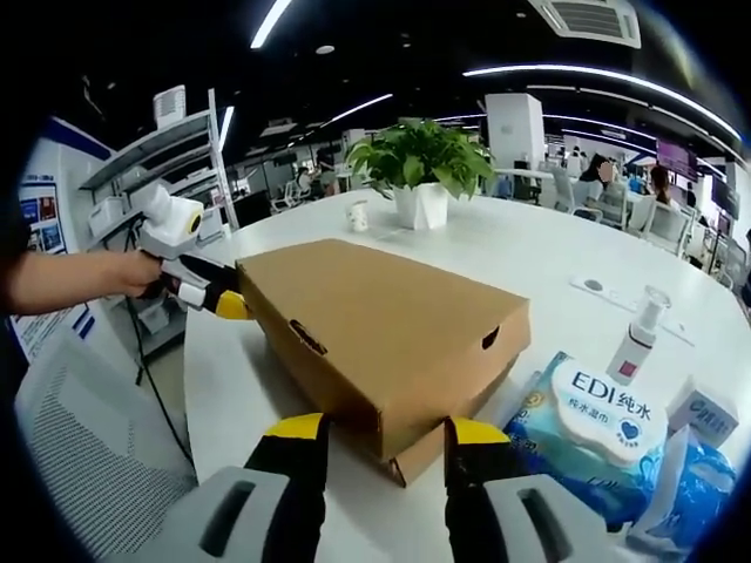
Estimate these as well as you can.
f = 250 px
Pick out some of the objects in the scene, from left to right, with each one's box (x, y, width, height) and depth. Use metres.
small white box: [198, 206, 25, 36]; 1.643 m
white cup: [346, 201, 22, 31]; 0.678 m
green potted plant: [347, 120, 146, 109]; 0.471 m
gray mesh chair: [550, 168, 53, 54]; 1.718 m

